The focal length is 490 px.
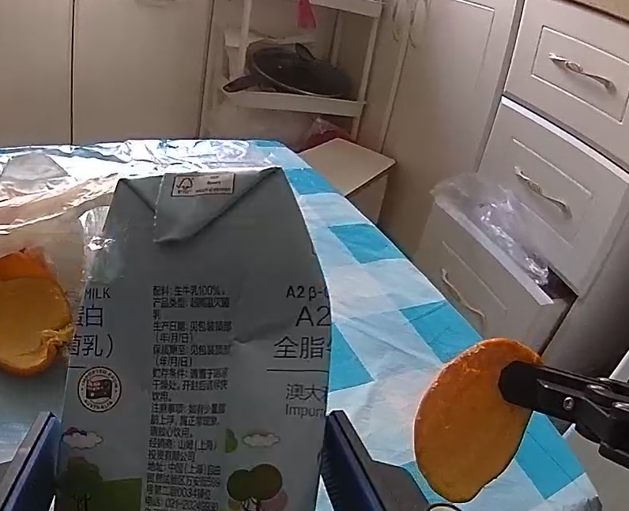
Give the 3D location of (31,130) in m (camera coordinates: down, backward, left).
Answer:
(-0.364, -1.146, 0.755)

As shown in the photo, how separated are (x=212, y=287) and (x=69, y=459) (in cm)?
5.0

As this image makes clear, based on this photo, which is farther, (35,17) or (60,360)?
(35,17)

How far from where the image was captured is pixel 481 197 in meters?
0.88

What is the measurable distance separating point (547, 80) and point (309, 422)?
87.4 centimetres

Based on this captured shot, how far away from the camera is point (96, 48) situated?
1106mm

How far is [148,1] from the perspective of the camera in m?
1.10

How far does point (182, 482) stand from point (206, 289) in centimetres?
4.0

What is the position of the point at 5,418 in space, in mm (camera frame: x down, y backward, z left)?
(79, -190, 145)

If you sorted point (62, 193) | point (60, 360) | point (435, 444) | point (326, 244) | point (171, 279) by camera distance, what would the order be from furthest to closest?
1. point (326, 244)
2. point (62, 193)
3. point (60, 360)
4. point (435, 444)
5. point (171, 279)

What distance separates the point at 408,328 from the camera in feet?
1.09

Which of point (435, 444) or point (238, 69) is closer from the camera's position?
point (435, 444)

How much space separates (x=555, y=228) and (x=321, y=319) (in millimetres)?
815

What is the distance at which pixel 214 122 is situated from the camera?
1.26 meters

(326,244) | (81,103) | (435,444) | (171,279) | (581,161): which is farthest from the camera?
(81,103)

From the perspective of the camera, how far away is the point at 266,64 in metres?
1.20

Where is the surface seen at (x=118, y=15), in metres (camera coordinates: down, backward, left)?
(-0.640, -1.086, 0.466)

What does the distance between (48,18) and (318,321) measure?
128.2 centimetres

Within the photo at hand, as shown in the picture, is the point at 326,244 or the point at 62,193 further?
the point at 326,244

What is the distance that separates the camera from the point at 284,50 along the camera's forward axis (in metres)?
1.24

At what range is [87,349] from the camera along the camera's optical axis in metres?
0.10

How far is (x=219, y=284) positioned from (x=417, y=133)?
1093mm

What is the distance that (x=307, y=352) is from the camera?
0.10 meters
